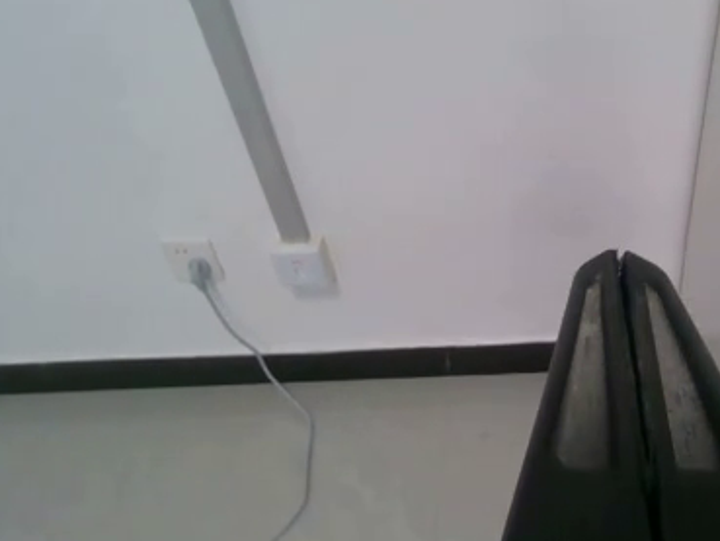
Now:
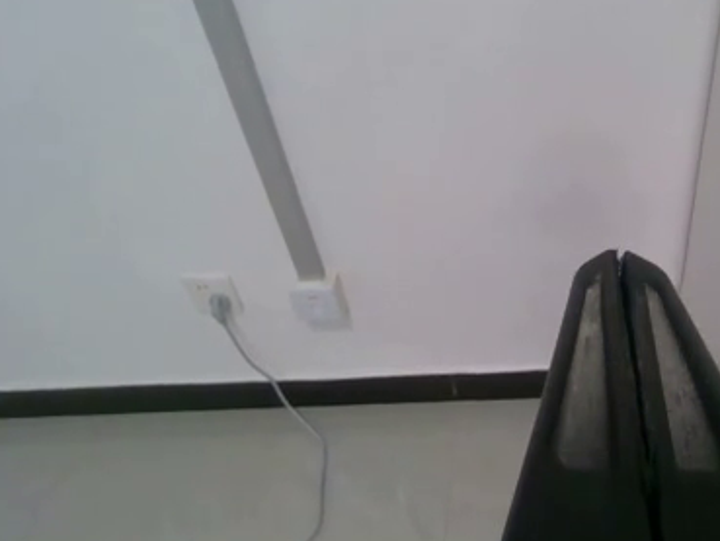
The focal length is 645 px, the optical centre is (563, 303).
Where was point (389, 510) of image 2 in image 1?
[378, 488]
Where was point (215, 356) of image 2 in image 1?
[196, 327]
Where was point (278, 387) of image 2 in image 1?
[263, 361]
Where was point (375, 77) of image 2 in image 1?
[360, 16]
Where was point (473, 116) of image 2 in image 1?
[465, 60]
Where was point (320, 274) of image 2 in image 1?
[305, 236]
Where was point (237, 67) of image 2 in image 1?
[211, 3]
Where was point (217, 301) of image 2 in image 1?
[197, 267]
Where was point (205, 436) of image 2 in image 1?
[186, 413]
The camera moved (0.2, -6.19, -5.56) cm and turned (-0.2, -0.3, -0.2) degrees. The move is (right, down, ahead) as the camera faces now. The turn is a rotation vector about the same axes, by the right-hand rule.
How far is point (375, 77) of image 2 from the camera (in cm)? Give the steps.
Match in image 1: (360, 16)
Lens distortion: small
Without the rotation = (360, 16) rotated by (0.2, 0.3, 0.2) degrees = (364, 13)
Shift in y = 13 - 77 = -64 px
Pixels from centre = 13 - 303 = -290 px
Depth = (focal length · move down - pixels from centre · move ahead) / shift = (645 · (-6.19) - (-290) · (-5.56)) / (-64) = (-3992.55 - 1612.4) / (-64) = -5604.95 / (-64) = 87.6 cm
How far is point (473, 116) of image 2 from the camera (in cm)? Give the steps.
Match in image 1: (465, 60)
Lens distortion: small
Without the rotation = (465, 60) rotated by (0.2, 0.3, 0.2) degrees = (469, 57)
Shift in y = 57 - 116 = -59 px
Pixels from centre = 57 - 303 = -246 px
Depth = (focal length · move down - pixels from centre · move ahead) / shift = (645 · (-6.19) - (-246) · (-5.56)) / (-59) = (-3992.55 - 1367.76) / (-59) = -5360.31 / (-59) = 90.9 cm
